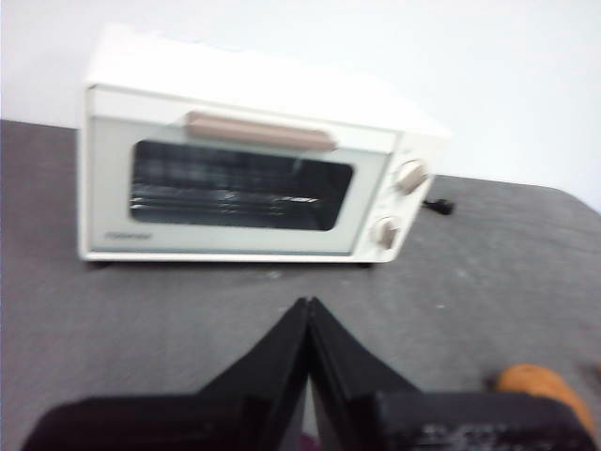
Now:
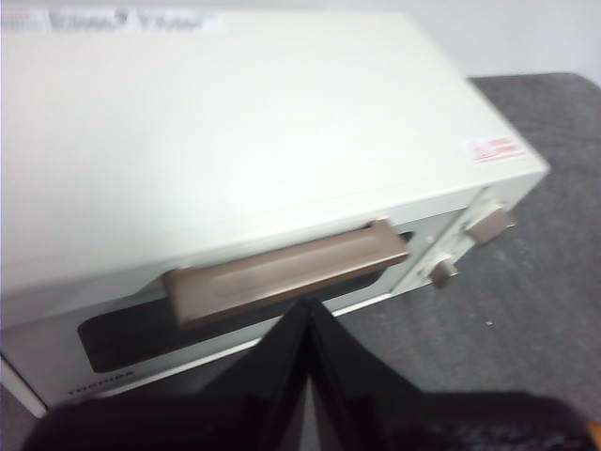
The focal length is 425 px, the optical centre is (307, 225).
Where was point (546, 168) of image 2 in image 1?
[447, 137]
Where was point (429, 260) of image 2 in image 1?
[376, 217]
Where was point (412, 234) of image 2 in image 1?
[355, 168]
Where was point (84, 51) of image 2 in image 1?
[169, 46]
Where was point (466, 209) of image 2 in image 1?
[392, 156]
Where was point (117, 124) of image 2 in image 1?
[180, 64]
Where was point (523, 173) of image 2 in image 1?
[428, 133]
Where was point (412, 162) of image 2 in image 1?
[350, 112]
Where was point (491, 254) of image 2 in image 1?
[451, 270]
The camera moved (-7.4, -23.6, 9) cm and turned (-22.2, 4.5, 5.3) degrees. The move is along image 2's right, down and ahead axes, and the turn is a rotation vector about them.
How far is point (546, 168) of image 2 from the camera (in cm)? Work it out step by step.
Same point in image 1: (447, 137)
Lens distortion: small
Without the rotation = (447, 137) rotated by (22.2, -4.5, -5.3) degrees = (414, -70)
Parallax in y = -70 - 168 = -238 px
Pixels from centre = -70 - 225 = -295 px
Depth = (focal length * move down - pixels from centre * move ahead) / parallax = (425 * (-23.6) - (-295) * 9) / (-238) = (-10030 - (-2655)) / (-238) = -7375 / (-238) = 31.0 cm
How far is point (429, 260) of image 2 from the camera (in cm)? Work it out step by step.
Same point in image 1: (376, 217)
Lens distortion: small
Without the rotation = (376, 217) rotated by (22.2, -4.5, -5.3) degrees = (337, 38)
Parallax in y = 38 - 260 = -222 px
Pixels from centre = 38 - 225 = -187 px
Depth = (focal length * move down - pixels from centre * move ahead) / parallax = (425 * (-23.6) - (-187) * 9) / (-222) = (-10030 - (-1683)) / (-222) = -8347 / (-222) = 37.6 cm
